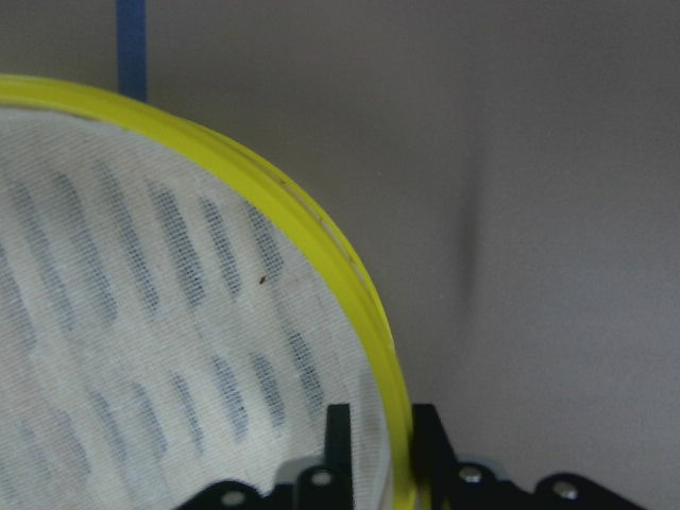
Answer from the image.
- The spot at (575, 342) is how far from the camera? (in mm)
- 195 mm
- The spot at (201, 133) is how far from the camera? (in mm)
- 126 mm
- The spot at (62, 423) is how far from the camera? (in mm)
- 164 mm
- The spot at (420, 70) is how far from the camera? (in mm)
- 176 mm
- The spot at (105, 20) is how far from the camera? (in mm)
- 168 mm
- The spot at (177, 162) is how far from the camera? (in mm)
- 150 mm
